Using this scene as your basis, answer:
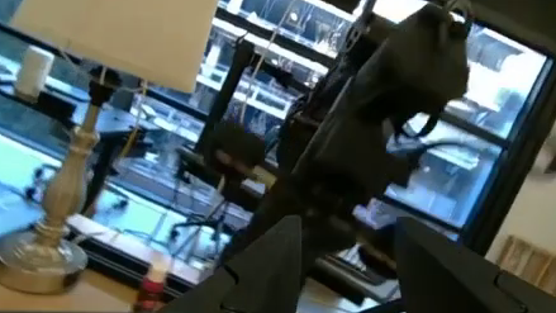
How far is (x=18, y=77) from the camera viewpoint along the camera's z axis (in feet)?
6.586

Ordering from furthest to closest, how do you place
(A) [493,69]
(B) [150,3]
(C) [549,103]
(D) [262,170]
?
1. (A) [493,69]
2. (C) [549,103]
3. (B) [150,3]
4. (D) [262,170]

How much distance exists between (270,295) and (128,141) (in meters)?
2.413

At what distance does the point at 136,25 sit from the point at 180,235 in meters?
2.745

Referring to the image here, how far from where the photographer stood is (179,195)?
360.7 centimetres

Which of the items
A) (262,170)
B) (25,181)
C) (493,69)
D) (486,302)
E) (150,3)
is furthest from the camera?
(493,69)

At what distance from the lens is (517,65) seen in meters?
3.309

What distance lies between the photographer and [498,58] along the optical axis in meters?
3.316

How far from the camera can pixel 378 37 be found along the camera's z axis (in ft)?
1.107

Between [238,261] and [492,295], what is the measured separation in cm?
4.4

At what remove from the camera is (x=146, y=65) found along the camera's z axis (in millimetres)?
555

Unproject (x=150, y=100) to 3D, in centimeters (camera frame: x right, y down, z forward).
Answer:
(-106.8, -46.7, 354.1)

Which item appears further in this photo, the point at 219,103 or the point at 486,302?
the point at 219,103

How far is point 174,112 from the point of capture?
3.531 meters

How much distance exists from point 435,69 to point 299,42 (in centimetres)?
327.6

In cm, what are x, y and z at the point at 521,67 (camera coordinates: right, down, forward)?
(205.4, -75.0, 331.0)

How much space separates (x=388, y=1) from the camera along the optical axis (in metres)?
3.282

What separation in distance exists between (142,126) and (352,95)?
2.248 meters

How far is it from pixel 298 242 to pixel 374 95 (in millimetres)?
220

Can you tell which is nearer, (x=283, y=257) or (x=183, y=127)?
(x=283, y=257)

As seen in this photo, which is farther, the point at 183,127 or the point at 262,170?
the point at 183,127

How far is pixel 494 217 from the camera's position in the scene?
0.665 meters

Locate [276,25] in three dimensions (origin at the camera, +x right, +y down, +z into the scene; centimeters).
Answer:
(-0.5, -107.0, 339.2)
